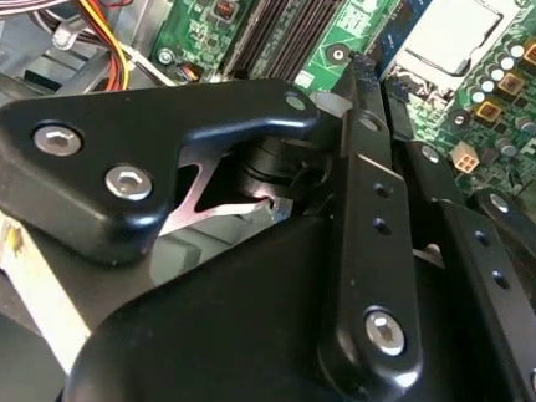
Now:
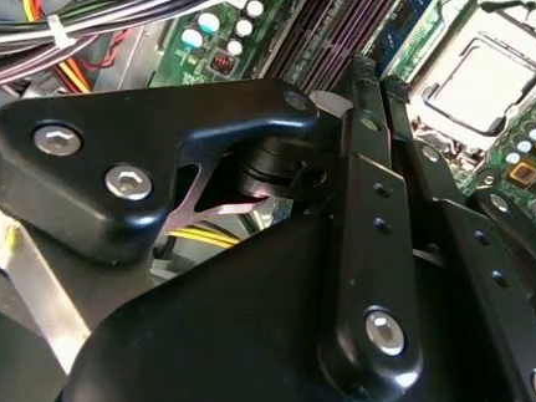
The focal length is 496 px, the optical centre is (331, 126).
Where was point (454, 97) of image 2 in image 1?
[425, 39]
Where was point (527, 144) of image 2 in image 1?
[490, 84]
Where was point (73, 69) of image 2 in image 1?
[97, 11]
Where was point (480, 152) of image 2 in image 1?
[450, 92]
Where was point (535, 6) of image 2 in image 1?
out of view
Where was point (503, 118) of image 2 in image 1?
[468, 60]
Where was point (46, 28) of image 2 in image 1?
out of view
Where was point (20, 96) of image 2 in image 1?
[52, 33]
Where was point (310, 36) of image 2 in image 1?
out of view
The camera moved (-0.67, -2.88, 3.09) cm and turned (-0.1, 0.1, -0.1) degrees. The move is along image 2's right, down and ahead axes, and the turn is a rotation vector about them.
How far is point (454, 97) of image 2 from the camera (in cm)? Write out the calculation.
Same point in image 1: (425, 39)
Lens distortion: small
Corrected for the turn = (425, 39) rotated by (0.1, -0.1, 0.1) degrees = (424, 38)
Disparity in y = 38 - 97 = -59 px
Pixels from centre = 38 - 126 = -88 px
Depth = (focal length * move down - pixels from centre * move ahead) / disparity = (496 * (-2.88) - (-88) * 3.09) / (-59) = (-1428.48 - (-271.92)) / (-59) = -1156.56 / (-59) = 19.6 cm
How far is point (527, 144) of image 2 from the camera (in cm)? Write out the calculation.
Same point in image 1: (490, 84)
Lens distortion: small
Corrected for the turn = (490, 84) rotated by (0.1, -0.1, 0.1) degrees = (489, 83)
Disparity in y = 83 - 144 = -61 px
Pixels from centre = 83 - 126 = -43 px
Depth = (focal length * move down - pixels from centre * move ahead) / disparity = (496 * (-2.88) - (-43) * 3.09) / (-61) = (-1428.48 - (-132.87)) / (-61) = -1295.61 / (-61) = 21.2 cm
